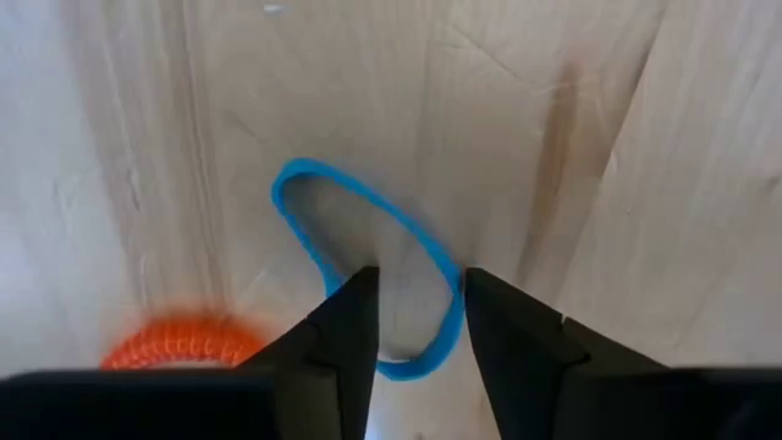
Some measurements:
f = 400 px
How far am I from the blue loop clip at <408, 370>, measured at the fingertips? 3.3 centimetres.
